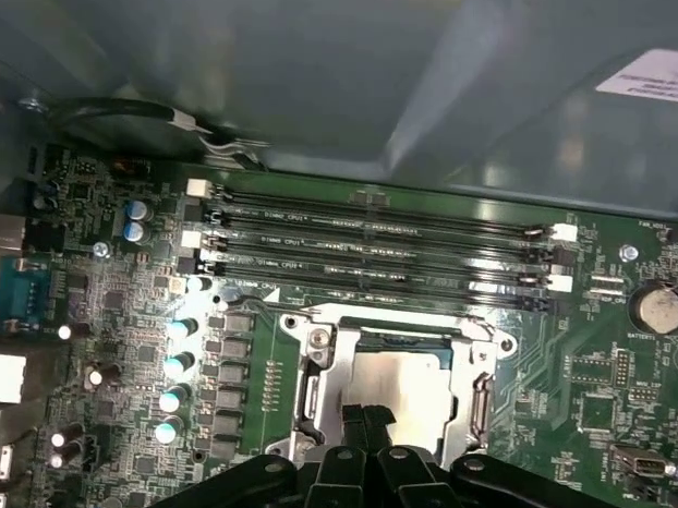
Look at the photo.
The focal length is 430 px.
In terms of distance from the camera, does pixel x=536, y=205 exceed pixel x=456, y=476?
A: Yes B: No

A

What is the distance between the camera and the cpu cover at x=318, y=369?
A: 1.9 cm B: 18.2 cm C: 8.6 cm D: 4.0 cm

B

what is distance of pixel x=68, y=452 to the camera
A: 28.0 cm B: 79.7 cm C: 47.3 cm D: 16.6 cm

D

